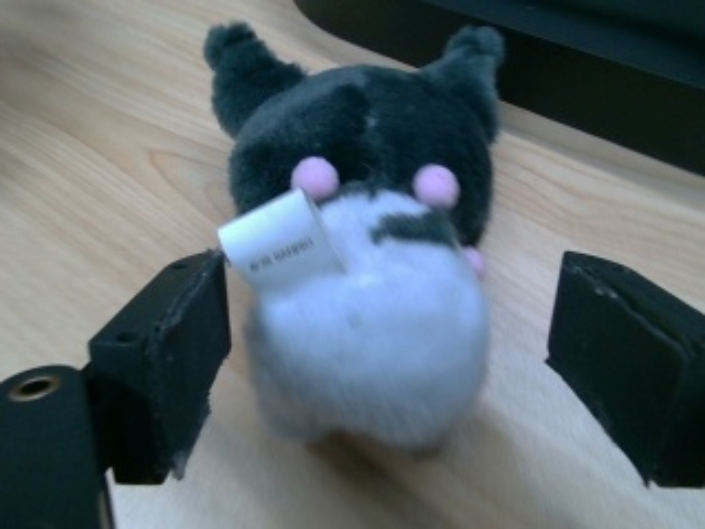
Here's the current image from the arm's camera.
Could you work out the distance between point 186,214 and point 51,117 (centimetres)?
I get 8.7 cm.
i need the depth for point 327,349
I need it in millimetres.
Point 327,349 sits about 83 mm away.
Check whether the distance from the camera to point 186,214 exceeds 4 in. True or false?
true
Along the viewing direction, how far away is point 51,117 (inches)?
7.7 in.
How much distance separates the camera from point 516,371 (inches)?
That's 5.0 in.
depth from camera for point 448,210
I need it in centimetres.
10.7 cm.
